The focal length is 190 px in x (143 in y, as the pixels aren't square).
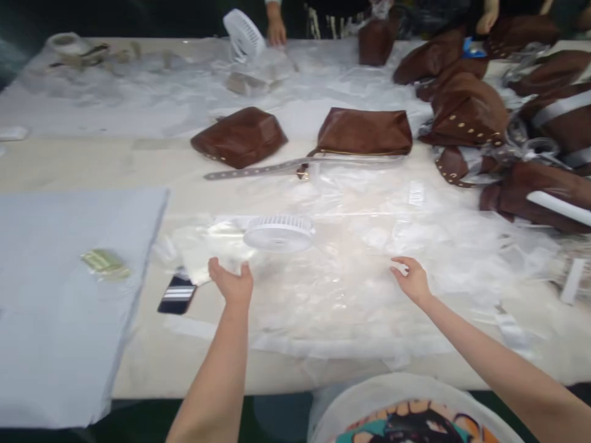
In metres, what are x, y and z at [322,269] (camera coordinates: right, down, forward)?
(0.083, 0.189, 0.574)

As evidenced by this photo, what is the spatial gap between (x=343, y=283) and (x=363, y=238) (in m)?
0.189

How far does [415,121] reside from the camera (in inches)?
27.50

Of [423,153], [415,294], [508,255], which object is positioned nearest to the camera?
[415,294]

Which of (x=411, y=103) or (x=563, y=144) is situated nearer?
(x=563, y=144)

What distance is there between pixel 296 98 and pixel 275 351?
3.945ft

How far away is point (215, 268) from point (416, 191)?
66.6 centimetres

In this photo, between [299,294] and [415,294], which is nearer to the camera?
[415,294]

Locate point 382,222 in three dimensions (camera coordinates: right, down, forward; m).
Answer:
(0.282, 0.003, 0.588)

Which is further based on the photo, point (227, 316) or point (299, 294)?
point (299, 294)

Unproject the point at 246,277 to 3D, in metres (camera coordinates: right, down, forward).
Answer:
(-0.106, 0.171, 0.486)

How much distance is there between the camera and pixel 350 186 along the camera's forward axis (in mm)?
660

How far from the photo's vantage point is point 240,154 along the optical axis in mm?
716

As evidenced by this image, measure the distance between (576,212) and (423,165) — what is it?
443mm

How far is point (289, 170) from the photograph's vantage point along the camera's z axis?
704 mm

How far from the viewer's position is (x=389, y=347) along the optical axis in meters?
0.438

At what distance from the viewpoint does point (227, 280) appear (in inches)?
18.43

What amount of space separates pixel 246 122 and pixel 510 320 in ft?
3.620

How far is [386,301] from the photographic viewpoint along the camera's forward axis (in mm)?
493

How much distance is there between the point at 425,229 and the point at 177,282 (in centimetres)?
77.0

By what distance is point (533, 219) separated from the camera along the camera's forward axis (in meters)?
0.413

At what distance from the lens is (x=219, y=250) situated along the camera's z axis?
651 millimetres

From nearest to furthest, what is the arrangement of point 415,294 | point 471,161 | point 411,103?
point 415,294 → point 471,161 → point 411,103
